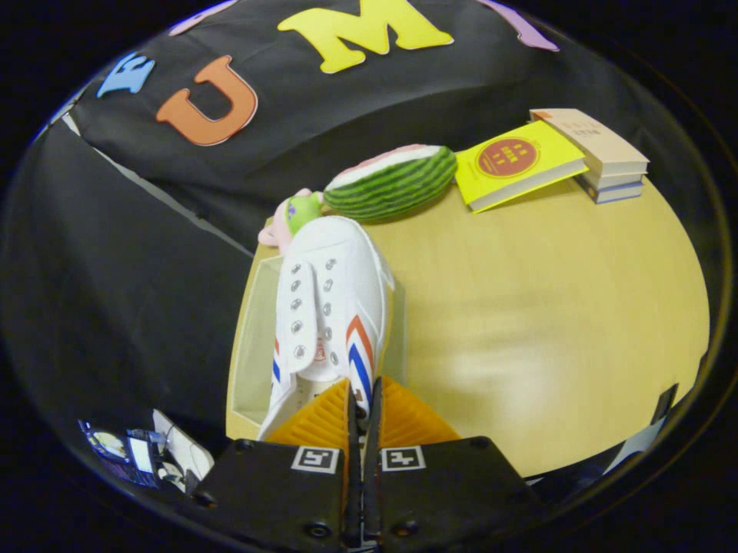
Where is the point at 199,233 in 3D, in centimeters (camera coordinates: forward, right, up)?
(85.0, -71.2, 21.0)

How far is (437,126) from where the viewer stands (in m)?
0.531

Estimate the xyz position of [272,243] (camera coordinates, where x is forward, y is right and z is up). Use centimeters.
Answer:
(62.2, -25.7, 10.3)

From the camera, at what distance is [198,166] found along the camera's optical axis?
595 millimetres

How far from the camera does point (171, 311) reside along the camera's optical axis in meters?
0.726

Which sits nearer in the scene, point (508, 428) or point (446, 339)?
point (508, 428)

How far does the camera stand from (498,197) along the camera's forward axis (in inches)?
15.79

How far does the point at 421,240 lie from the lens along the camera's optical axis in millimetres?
477

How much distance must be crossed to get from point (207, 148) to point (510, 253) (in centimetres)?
86.8

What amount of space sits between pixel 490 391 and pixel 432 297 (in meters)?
0.198

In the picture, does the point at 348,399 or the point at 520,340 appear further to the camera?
the point at 520,340

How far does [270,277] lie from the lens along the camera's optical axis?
40.7 cm

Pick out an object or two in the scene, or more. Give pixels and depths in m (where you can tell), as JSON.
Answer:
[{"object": "wooden table", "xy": [556, 322], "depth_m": 0.277}, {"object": "watermelon-slice toy", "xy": [395, 183], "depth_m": 0.419}, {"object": "clear storage box", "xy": [253, 338]}, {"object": "yellow book", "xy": [518, 163], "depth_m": 0.366}, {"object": "white canvas shoe", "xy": [326, 307]}]

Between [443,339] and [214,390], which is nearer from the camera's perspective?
[443,339]

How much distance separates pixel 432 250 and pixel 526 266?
0.589ft

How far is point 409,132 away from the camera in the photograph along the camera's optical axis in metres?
0.554

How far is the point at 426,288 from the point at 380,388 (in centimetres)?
31.2

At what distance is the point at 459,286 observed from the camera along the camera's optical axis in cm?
38.8
